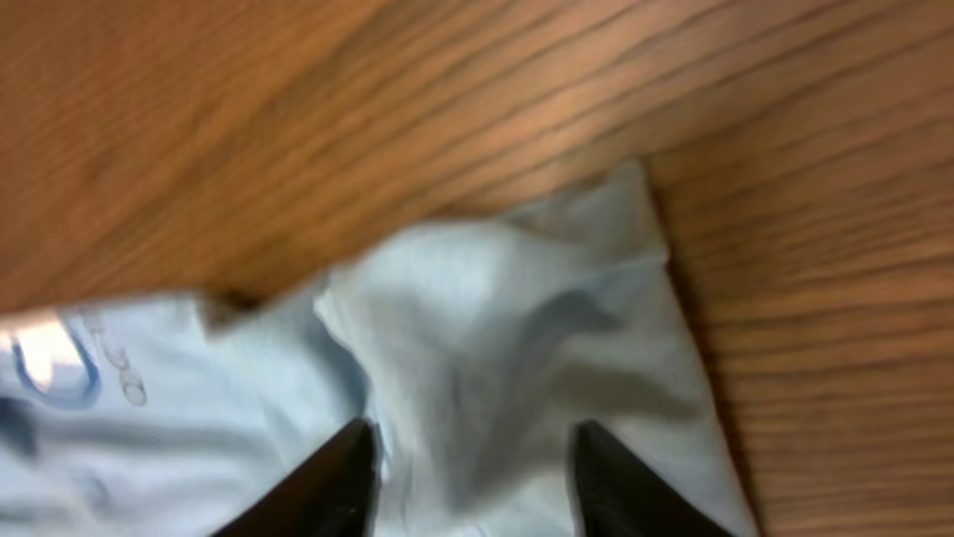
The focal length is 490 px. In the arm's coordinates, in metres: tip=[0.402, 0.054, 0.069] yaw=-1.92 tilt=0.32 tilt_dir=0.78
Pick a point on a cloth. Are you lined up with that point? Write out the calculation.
Cloth: pixel (492, 334)
Spot straight below the gripper: (535, 313)
Error right in the image ≈ -0.015 m
Error up in the image ≈ -0.010 m
Image right, in the arm's axes = (cos(yaw), sin(yaw)) = (cos(-1.92), sin(-1.92)) = (-0.342, -0.940)
Image up, in the arm's axes = (-sin(yaw), cos(yaw)) = (0.940, -0.342)
Move = error right · image right + error up · image up = -0.015 · (-0.342, -0.940) + (-0.010) · (0.940, -0.342) = (-0.004, 0.018) m
Target = tip + move = (0.402, 0.054) + (-0.004, 0.018) = (0.398, 0.072) m
Length of the move = √((-0.004)² + 0.018²) = 0.018 m
Lined up (within 0.02 m)? 0.018 < 0.02, so yes
